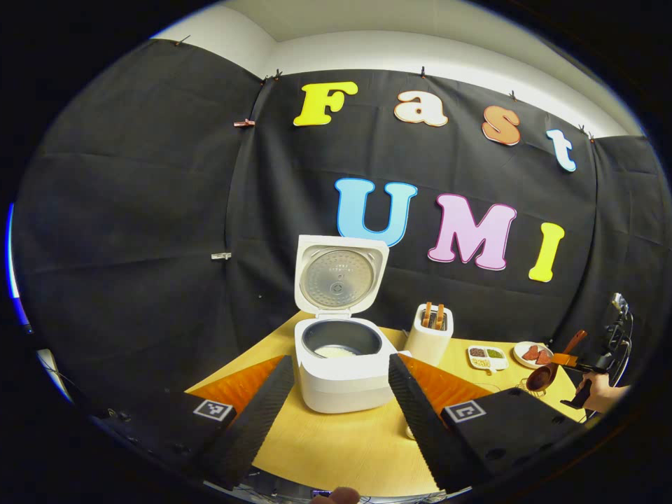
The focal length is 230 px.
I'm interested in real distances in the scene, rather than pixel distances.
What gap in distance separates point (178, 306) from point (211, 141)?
0.807 metres

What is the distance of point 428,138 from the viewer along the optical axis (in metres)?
0.779

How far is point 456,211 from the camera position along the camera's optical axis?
31.23 inches

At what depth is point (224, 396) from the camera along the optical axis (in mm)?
78

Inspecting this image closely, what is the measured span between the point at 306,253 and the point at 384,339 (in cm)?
32.2

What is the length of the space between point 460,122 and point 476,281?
0.778m

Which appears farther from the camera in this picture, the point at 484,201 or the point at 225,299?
the point at 225,299

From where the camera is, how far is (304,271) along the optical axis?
564mm

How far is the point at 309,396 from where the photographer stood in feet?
1.227

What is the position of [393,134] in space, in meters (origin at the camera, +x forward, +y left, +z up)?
(0.817, -0.245, 0.573)

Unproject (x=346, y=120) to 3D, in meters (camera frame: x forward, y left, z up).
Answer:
(0.846, -0.046, 0.671)

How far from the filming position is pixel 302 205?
934 mm

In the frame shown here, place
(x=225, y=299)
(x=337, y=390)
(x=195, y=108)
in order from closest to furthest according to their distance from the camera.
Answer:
(x=337, y=390) → (x=195, y=108) → (x=225, y=299)

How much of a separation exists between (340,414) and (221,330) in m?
0.848

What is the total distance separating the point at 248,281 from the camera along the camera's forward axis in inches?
40.27

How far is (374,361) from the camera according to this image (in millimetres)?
392

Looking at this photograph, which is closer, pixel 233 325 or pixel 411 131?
pixel 411 131

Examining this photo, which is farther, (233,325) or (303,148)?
(233,325)

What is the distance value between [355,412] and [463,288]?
2.227 ft

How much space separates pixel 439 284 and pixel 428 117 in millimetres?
833

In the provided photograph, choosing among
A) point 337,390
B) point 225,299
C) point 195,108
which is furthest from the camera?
point 225,299

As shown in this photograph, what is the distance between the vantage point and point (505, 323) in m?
0.702

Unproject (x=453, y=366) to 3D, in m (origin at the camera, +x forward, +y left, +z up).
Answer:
(0.562, -0.378, -0.419)
